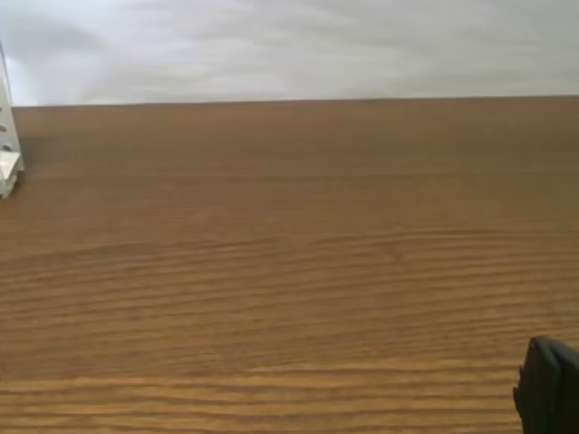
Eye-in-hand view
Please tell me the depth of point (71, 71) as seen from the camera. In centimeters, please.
57.8 centimeters.
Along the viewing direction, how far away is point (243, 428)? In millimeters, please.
282 millimeters.
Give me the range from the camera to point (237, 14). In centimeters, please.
57.1 centimeters.
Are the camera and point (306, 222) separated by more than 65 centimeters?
No.
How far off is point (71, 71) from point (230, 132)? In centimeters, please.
19.0 centimeters.
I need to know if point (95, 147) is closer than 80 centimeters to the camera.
Yes.
